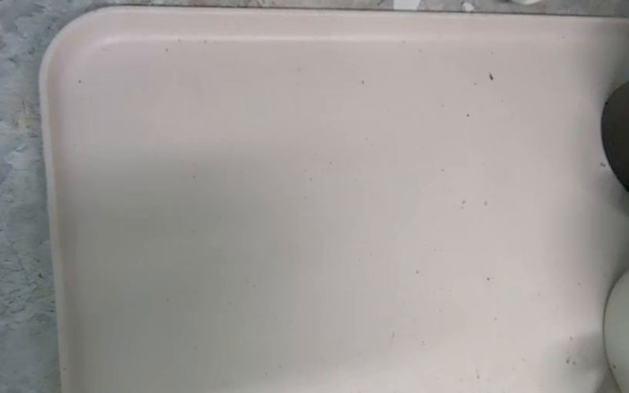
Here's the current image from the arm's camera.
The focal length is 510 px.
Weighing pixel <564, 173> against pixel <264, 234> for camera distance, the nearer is pixel <264, 234>.
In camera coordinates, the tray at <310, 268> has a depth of 23.2 cm.
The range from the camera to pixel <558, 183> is 28.0 cm.
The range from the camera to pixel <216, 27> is 25.1 cm.
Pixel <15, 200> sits 21.5 cm from the camera.
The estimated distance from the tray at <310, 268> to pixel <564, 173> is 15.8 cm.
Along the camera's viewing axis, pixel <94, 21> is 23.0 cm out.
